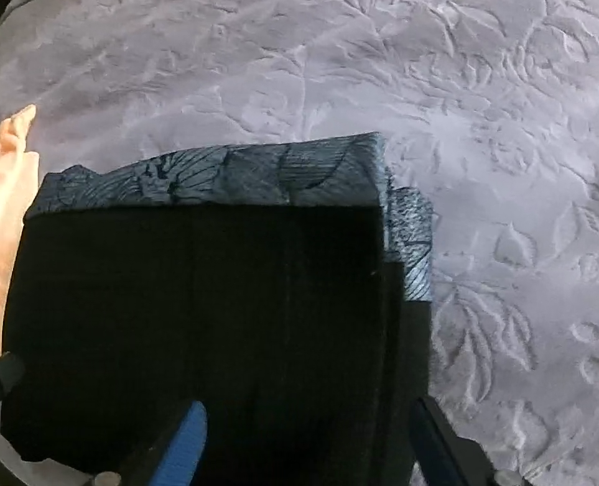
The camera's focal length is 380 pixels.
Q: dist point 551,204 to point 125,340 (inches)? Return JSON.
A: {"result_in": 10.2}
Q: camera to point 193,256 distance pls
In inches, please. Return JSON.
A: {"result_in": 7.5}
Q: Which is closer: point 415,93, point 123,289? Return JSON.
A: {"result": "point 123,289"}
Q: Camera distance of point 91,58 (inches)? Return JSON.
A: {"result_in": 14.3}
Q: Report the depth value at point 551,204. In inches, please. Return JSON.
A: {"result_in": 7.4}
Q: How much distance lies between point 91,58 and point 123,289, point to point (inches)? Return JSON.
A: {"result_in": 13.0}
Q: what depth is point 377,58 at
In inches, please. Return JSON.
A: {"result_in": 9.7}
